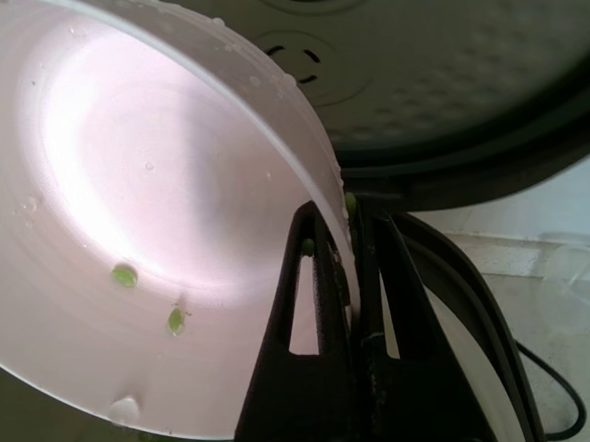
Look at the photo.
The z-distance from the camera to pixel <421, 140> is 0.21 m.
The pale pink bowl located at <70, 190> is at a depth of 0.15 m.
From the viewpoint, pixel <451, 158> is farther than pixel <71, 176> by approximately 0.06 m.
